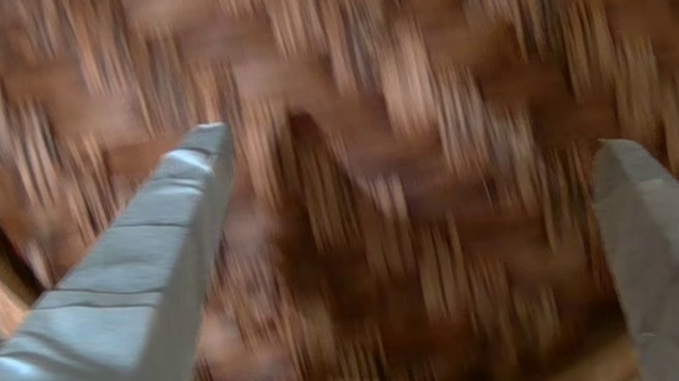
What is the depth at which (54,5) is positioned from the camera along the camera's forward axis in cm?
16.9

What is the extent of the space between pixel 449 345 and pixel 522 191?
0.048 metres

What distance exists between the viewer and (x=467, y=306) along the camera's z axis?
0.569ft

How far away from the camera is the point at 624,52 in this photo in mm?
169

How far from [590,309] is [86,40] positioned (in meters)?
0.159

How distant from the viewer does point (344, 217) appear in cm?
17.0

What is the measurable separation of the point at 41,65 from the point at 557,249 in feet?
0.497

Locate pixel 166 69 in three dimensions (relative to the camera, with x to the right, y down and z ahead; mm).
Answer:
(-46, -33, 168)

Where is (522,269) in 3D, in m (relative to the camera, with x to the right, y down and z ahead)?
(0.051, 0.022, 0.173)

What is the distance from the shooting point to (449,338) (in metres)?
0.175

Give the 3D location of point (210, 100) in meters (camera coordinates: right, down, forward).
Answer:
(-0.035, -0.024, 0.168)

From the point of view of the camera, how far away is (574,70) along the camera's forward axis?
6.59 inches

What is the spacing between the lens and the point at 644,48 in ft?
0.555

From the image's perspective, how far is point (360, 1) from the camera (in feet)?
0.541

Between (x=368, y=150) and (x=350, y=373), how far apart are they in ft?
0.208

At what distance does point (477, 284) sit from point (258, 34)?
0.299ft

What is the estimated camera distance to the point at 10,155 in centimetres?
17.4

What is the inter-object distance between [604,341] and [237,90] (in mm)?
124
